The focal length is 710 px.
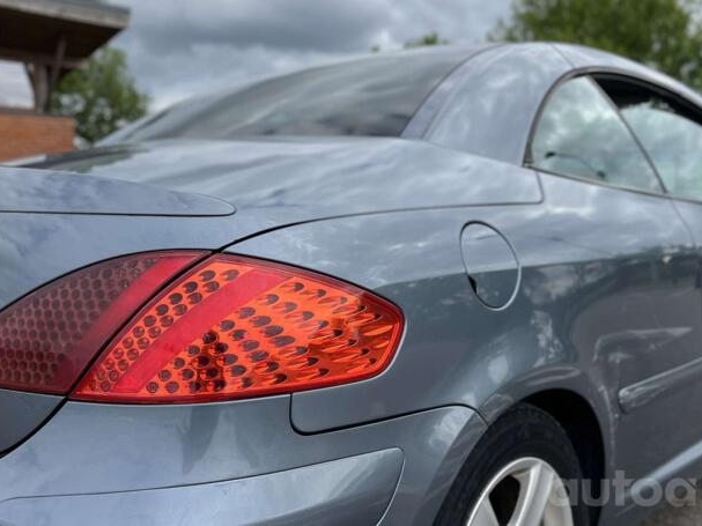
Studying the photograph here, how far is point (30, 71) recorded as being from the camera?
39.6ft

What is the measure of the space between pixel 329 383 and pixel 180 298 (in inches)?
10.5

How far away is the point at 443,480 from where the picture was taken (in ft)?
4.02

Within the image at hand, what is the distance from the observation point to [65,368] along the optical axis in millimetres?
1079

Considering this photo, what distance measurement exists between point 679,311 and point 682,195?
653 mm

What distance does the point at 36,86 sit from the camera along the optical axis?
470 inches

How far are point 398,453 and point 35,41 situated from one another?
485 inches

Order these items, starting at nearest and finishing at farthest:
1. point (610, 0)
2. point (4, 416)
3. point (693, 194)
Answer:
point (4, 416)
point (693, 194)
point (610, 0)

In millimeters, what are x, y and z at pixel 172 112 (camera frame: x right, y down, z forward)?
(-703, -593, 2809)

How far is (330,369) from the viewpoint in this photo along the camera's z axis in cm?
114

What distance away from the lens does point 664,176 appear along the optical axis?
248 centimetres

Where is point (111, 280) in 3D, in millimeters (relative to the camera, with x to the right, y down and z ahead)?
(-370, 27, 1101)

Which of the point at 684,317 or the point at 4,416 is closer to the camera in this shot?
the point at 4,416

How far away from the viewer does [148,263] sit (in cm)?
111

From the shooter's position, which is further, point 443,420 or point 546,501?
point 546,501

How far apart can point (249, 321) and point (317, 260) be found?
157 mm

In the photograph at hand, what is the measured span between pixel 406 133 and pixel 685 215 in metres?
1.08

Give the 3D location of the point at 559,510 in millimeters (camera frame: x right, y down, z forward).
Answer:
(457, 543, 1569)

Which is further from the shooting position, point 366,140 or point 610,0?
point 610,0

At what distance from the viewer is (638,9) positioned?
3200cm

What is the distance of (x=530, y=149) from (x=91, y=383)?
1299mm

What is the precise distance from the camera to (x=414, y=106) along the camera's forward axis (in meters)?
1.87

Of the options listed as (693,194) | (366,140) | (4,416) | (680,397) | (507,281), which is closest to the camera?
(4,416)
